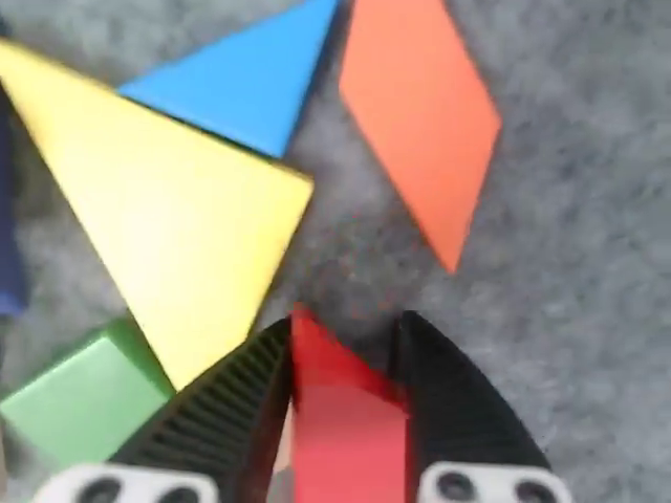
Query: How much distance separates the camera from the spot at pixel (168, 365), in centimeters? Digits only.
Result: 11.5
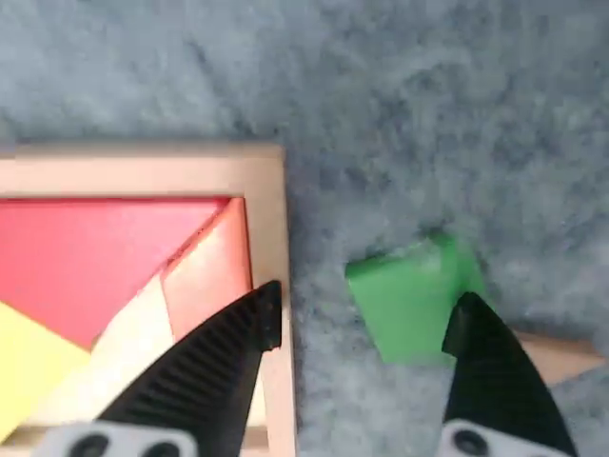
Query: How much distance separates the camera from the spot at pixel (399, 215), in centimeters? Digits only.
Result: 12.1
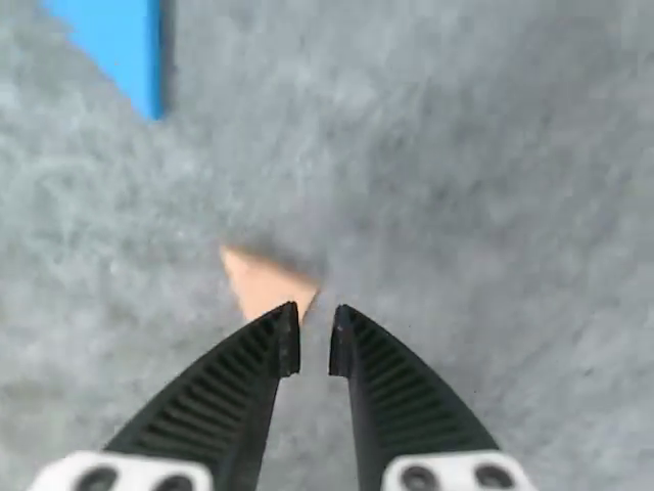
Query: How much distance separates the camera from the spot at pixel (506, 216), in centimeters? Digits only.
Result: 16.2
